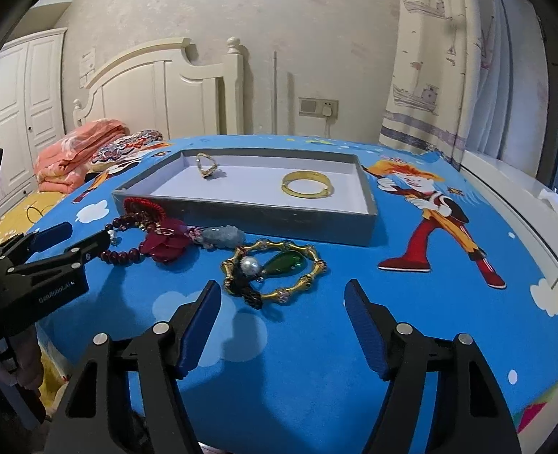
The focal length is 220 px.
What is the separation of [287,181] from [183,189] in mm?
144

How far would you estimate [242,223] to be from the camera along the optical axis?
197 millimetres

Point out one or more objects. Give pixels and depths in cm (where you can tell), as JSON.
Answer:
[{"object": "plain gold bangle", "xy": [307, 184]}, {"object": "gold bamboo-jointed bangle", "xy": [277, 268]}, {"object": "gray box", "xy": [245, 216], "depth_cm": 19.0}, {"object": "pale grey-blue carved stone charm", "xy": [225, 236], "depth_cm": 17.6}]

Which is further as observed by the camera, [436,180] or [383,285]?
[436,180]

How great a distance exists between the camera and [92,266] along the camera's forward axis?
6.28 inches

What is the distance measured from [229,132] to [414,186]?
90.7 cm

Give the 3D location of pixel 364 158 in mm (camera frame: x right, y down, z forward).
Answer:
(170, -137, 407)

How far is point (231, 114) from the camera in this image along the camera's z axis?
3.075 ft

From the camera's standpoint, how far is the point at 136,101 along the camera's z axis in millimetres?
982

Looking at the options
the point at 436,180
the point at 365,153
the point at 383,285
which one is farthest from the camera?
the point at 365,153

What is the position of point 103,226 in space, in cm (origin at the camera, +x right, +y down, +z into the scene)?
(-22.1, -0.1, 21.8)

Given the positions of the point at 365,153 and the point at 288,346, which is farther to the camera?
the point at 365,153

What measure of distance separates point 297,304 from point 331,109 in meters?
0.97

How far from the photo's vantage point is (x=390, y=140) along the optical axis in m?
0.63

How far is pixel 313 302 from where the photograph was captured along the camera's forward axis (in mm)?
141

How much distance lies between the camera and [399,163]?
402 millimetres

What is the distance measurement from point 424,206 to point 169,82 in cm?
124.6

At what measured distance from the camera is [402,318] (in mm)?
125
